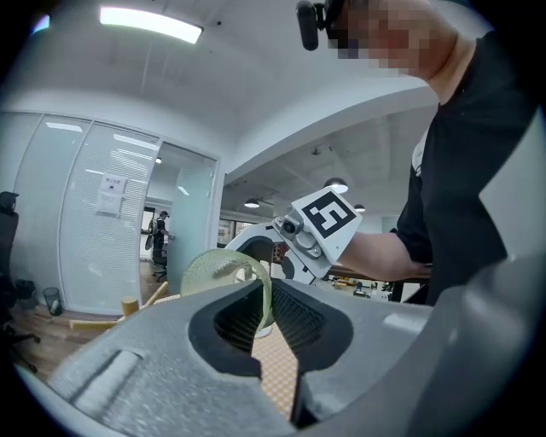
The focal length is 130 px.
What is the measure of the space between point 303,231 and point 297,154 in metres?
3.20

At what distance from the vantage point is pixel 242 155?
1.84 meters

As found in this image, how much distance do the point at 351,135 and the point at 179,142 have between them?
3101mm

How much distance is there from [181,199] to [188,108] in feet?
5.15

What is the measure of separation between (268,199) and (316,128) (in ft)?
14.02

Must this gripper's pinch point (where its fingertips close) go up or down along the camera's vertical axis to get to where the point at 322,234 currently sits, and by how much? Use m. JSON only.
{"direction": "up", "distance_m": 0.032}

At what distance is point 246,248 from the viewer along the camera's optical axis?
17.8 cm

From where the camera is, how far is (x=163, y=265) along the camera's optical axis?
90.68 inches

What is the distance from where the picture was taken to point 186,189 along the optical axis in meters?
2.06

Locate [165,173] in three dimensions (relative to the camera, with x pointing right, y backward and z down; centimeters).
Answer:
(-182.0, -184.6, -74.2)

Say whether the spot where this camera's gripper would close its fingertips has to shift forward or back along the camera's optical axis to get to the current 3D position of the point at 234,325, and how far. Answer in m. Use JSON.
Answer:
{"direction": "back", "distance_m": 0.044}

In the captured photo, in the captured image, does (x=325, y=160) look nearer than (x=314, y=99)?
No

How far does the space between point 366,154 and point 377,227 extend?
12.077ft

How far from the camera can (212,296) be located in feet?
0.24

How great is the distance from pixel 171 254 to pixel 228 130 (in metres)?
2.51

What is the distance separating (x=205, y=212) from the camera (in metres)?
1.88

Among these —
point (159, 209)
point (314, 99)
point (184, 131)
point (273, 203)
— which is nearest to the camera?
point (314, 99)

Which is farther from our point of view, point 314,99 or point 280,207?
point 280,207

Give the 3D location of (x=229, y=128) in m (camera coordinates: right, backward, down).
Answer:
(-0.744, -2.089, -1.639)

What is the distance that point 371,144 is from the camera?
219.3 cm

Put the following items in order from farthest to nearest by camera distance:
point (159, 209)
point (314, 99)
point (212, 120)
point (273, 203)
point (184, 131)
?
1. point (273, 203)
2. point (159, 209)
3. point (212, 120)
4. point (184, 131)
5. point (314, 99)

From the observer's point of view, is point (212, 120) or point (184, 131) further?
point (212, 120)

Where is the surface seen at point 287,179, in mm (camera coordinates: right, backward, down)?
(615, -4065, -1177)

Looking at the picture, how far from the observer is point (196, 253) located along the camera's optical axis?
1.81 metres

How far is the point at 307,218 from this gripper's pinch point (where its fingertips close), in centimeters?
8.2

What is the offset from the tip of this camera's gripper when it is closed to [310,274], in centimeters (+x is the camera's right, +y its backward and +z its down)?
(4.3, -3.8, 1.9)

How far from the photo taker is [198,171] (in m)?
2.04
